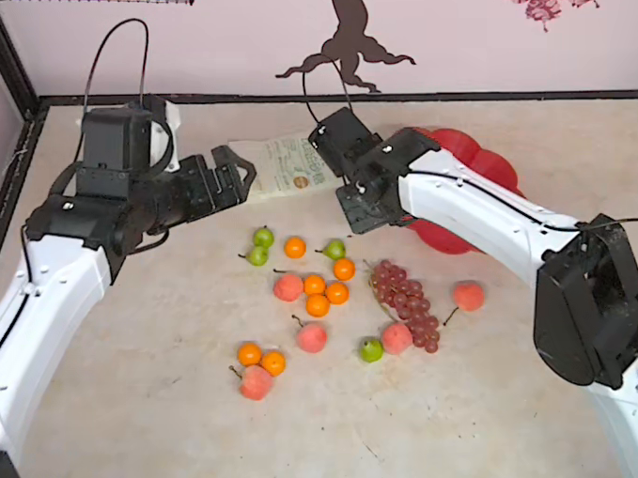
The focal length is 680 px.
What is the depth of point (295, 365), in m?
0.922
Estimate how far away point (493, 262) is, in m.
1.025
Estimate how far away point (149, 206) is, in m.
0.706
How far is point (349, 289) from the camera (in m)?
0.985
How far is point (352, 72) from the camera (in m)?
1.243
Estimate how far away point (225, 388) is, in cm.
90.2
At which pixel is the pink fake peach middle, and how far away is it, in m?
(311, 337), 0.906 m
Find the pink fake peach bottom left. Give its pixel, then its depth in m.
(256, 383), 0.867 m
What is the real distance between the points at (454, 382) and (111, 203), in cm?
54.3
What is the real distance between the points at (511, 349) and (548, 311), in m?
0.389
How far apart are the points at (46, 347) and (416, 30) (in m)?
0.870
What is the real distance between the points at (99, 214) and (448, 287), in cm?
57.3
